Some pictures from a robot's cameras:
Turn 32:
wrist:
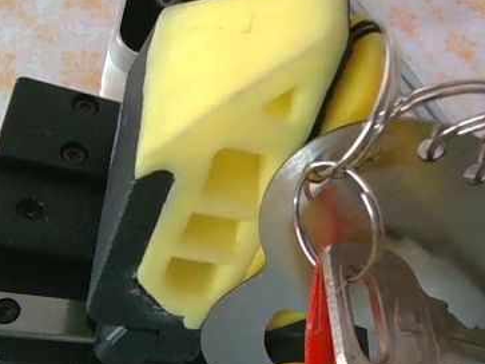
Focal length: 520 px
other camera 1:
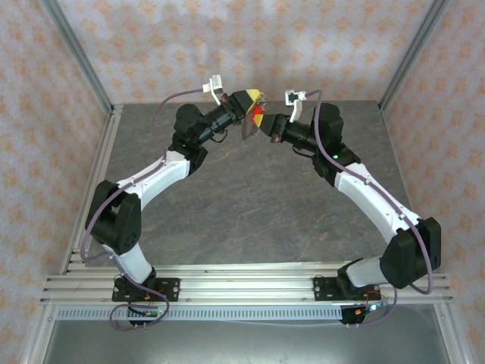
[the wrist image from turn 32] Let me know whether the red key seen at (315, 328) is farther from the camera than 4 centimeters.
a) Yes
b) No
a
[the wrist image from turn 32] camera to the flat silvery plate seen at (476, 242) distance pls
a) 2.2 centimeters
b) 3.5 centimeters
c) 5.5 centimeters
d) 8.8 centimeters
d
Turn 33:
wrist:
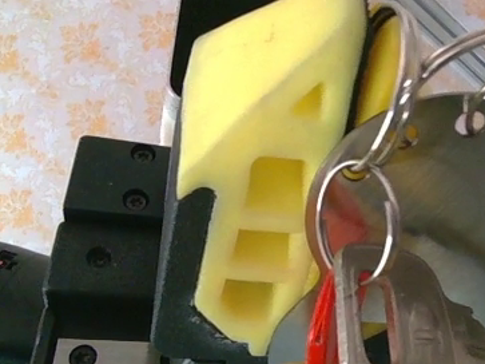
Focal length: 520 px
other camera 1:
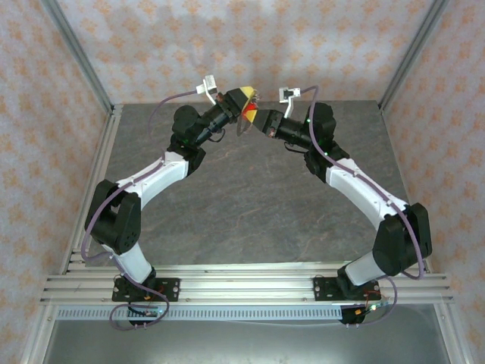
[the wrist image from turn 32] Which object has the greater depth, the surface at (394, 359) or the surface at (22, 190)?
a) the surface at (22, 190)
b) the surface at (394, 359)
a
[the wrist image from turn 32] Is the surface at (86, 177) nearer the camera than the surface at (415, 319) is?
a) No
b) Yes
a
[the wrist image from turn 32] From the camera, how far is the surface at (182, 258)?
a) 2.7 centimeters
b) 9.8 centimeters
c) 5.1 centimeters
b
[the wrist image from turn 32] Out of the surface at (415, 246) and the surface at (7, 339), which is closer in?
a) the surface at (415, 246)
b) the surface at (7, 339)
a
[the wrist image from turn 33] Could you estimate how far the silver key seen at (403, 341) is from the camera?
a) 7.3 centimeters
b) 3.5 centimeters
a
